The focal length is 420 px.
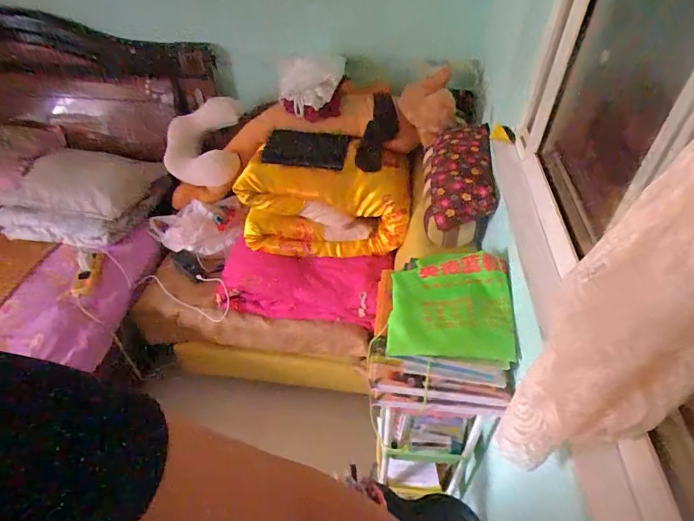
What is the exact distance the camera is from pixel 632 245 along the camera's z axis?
311mm

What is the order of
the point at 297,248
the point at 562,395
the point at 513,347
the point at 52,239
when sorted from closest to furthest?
the point at 562,395, the point at 513,347, the point at 297,248, the point at 52,239

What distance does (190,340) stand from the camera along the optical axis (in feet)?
4.729

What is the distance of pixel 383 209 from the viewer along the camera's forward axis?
48.35 inches

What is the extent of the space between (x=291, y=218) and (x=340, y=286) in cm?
26.4

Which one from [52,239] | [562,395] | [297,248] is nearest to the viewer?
[562,395]

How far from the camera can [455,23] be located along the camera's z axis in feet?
3.363

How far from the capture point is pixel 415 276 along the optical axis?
0.844 m

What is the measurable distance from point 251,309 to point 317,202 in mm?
401

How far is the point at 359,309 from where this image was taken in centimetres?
125.6

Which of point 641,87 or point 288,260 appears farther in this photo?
point 288,260

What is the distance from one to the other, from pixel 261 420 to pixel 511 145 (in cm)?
125.9

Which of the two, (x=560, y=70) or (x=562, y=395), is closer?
(x=562, y=395)

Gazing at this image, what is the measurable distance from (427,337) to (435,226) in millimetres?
360

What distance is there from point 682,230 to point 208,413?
61.84 inches

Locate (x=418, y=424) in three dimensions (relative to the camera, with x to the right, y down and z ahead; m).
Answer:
(0.160, 0.367, 0.942)

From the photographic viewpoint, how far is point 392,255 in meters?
1.289

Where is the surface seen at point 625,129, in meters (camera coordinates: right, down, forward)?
(0.529, -0.250, 0.798)

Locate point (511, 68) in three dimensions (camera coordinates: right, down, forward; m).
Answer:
(0.447, -0.521, 1.142)

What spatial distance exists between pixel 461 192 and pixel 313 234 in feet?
1.679

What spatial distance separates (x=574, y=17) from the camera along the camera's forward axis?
718mm

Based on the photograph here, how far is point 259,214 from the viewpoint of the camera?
1.285m

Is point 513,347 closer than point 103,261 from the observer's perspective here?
Yes
